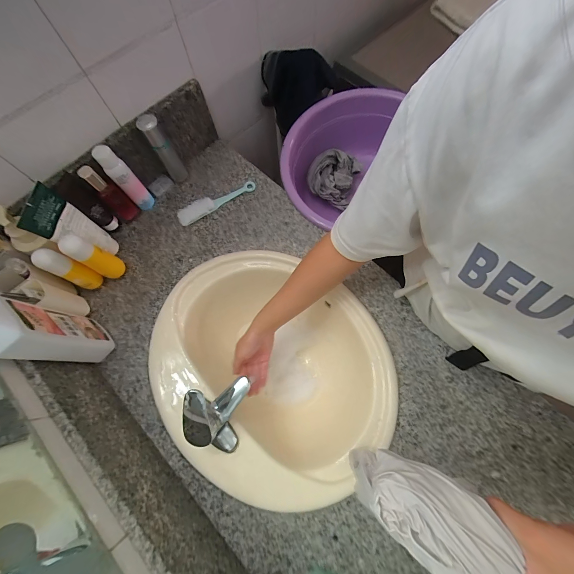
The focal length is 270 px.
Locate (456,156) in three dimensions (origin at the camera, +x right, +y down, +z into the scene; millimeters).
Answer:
(138, -106, 216)

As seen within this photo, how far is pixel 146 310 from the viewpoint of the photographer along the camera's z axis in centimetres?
60.5

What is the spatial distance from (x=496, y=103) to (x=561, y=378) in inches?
10.37

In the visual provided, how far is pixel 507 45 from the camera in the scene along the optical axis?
16.6 cm

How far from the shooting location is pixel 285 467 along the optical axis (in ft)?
1.611

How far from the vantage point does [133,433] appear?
49.6 centimetres

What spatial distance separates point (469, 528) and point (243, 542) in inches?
16.35

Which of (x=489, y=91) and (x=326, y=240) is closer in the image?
(x=489, y=91)

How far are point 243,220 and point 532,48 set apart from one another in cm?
56.6

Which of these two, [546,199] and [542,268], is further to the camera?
[542,268]

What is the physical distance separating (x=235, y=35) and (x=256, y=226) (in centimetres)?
49.1

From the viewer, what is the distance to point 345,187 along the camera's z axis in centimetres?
75.4

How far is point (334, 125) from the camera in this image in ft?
2.487

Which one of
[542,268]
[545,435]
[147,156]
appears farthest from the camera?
[147,156]

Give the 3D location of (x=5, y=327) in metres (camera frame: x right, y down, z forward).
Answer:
(-0.398, 0.058, 0.376)

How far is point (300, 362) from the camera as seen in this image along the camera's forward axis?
2.245 feet

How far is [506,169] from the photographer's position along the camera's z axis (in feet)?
0.644

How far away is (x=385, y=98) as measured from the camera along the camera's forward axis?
73.9 cm

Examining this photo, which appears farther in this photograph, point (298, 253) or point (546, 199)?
point (298, 253)

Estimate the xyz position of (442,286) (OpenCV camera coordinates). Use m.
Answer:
(0.238, 0.000, 0.407)

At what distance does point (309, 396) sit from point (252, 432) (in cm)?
15.9

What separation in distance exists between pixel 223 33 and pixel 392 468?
908 mm

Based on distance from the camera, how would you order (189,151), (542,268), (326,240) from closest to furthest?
(542,268)
(326,240)
(189,151)
